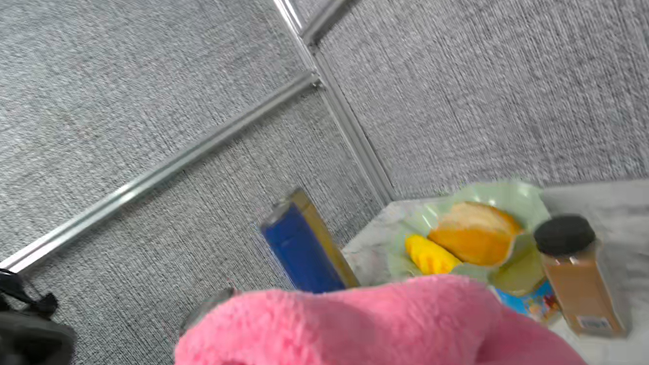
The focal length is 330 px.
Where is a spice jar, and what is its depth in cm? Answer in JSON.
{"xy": [565, 238], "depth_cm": 28.7}
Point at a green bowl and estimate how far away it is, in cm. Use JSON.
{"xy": [513, 195], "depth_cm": 49.0}
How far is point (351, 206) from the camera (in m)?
0.887
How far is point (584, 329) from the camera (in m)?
0.318
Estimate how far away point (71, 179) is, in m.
0.641
